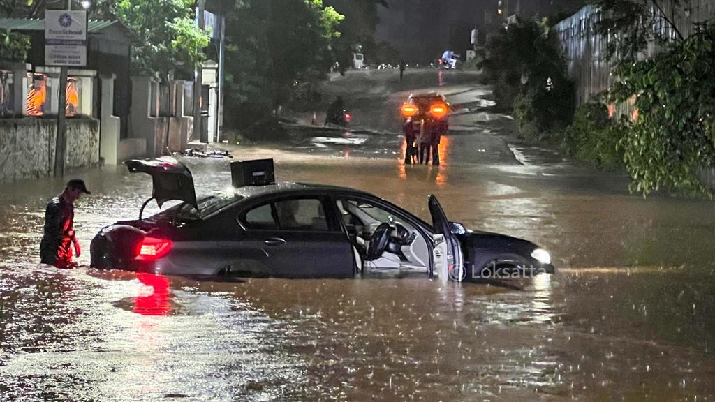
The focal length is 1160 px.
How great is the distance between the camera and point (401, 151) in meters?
38.6

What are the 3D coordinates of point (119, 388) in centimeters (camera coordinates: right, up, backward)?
(-151, -119, -736)

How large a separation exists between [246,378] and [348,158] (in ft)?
87.5

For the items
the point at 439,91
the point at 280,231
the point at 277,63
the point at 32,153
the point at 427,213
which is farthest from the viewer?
the point at 439,91

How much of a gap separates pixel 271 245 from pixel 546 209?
1043 cm

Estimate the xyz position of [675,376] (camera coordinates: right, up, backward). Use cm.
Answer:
(225, -124, -822)

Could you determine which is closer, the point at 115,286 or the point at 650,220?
the point at 115,286

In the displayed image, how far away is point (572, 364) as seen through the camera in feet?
27.9

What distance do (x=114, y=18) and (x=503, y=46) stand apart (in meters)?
18.5

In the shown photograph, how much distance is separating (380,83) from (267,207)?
68893 millimetres

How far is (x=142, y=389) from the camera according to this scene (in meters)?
7.35

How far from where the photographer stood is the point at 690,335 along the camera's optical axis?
9.79 metres

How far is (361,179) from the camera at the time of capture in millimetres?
25953

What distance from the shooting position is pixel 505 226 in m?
17.8

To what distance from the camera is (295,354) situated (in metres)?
8.61

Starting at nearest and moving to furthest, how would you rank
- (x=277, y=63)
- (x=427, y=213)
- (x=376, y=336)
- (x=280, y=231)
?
(x=376, y=336)
(x=280, y=231)
(x=427, y=213)
(x=277, y=63)

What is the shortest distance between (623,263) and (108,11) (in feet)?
96.4

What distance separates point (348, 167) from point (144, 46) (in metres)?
10.7

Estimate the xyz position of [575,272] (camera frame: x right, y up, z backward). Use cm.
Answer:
(251, -82, -1339)

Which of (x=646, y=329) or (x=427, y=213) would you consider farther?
(x=427, y=213)

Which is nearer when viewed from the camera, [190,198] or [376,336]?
[376,336]

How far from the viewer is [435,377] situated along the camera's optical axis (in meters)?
7.95

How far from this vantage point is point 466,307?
35.3ft
